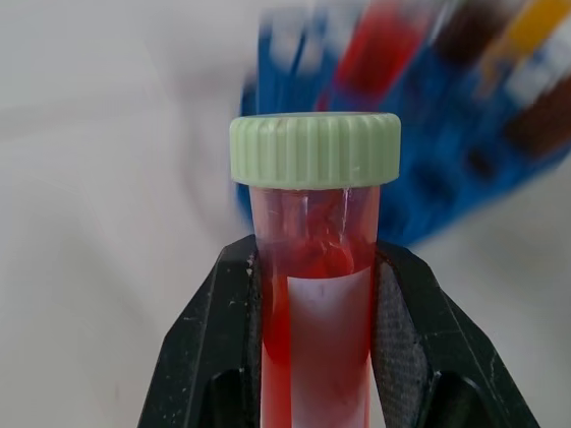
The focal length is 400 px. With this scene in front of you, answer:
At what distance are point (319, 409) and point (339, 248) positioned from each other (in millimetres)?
36

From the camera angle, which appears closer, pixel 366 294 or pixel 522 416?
pixel 522 416

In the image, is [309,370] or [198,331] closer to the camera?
[198,331]

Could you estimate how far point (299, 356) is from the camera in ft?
0.281

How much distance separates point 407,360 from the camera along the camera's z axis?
2.66 inches

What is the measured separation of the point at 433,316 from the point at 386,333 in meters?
0.015

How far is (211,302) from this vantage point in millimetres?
71

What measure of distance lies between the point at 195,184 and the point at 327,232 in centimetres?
15.8

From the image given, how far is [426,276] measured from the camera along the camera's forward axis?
77 millimetres

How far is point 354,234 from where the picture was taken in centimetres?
8.2

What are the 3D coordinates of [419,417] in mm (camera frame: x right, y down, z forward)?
(21, 32, 62)

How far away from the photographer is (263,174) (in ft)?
0.255

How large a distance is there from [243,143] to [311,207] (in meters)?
0.018

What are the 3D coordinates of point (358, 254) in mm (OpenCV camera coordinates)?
(15, 8, 83)

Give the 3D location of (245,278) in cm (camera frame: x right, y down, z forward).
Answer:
(-0.8, 1.2, 7.7)

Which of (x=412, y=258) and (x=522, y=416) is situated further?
(x=412, y=258)

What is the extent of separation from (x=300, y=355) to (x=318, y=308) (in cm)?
1.2

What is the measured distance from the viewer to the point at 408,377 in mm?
67

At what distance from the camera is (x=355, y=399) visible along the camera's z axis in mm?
90

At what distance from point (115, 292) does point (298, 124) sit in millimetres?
147

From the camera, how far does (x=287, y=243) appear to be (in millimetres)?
82
